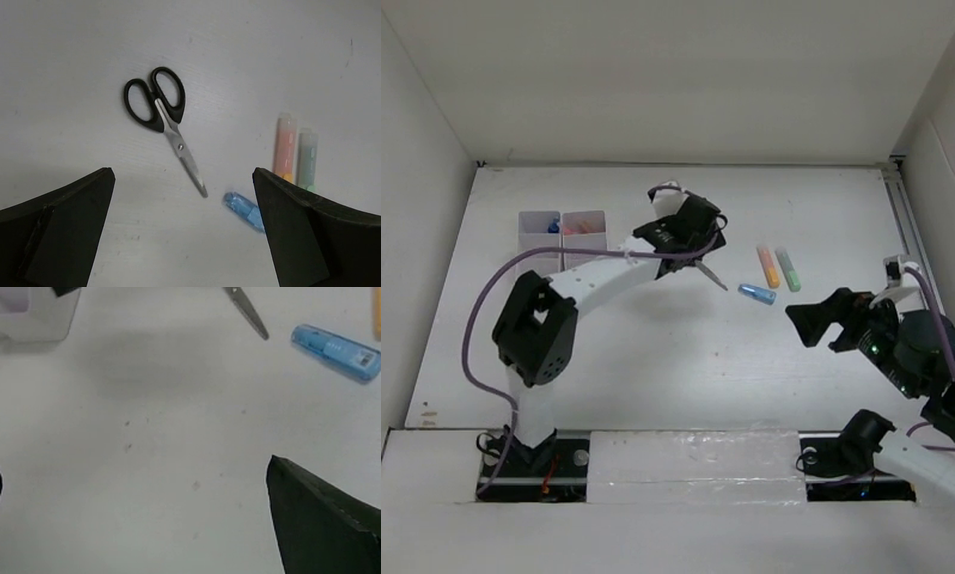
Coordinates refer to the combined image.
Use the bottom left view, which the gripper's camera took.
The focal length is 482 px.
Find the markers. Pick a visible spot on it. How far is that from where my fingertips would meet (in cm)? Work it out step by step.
Where the fingertips would meet: pixel (132, 470), depth ≈ 14.9 cm
Markers: pixel (338, 350), depth ≈ 41.6 cm
Forward = object depth - fingertip depth = 41.6 - 14.9 = 26.7 cm
Right of the fingertips ≈ 17.0 cm
Down from the fingertips ≈ -6.9 cm
Distance = √(forward² + right² + down²) = √(26.7² + 17.0² + (-6.9)²) = 32.4 cm
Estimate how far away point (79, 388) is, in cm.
56.7
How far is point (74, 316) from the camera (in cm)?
61.4
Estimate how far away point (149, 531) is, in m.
0.457
